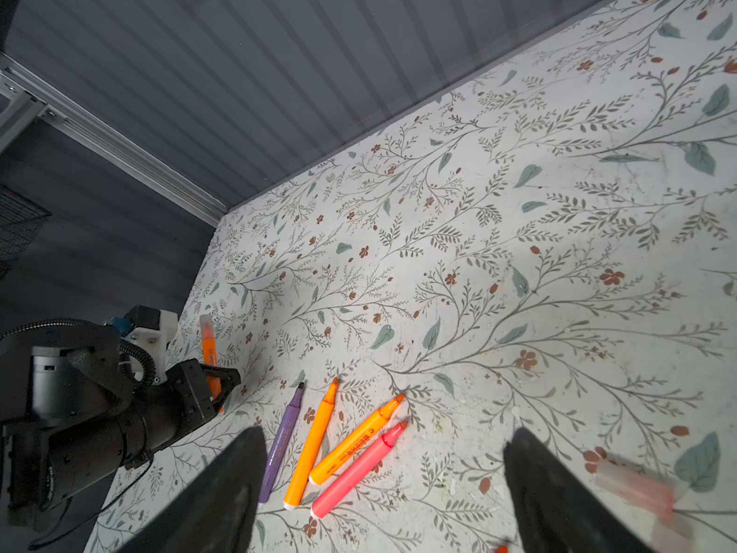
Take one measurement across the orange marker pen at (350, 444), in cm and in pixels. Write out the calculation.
Actual size ≈ 12.0 cm
Edge pixels: (312, 481), (403, 395)
Size in the image = √((403 − 312)² + (481 − 395)²) = 125 px
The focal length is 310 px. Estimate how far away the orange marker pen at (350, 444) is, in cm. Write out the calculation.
Depth = focal length × actual size ÷ size in the image = 310 × 12.0 ÷ 125 = 29.8 cm
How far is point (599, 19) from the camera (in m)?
0.37
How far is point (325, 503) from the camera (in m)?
0.29
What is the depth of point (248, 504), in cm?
8.4
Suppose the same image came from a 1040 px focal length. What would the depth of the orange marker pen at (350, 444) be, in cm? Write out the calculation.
Depth = focal length × actual size ÷ size in the image = 1040 × 12.0 ÷ 125 = 99.8 cm
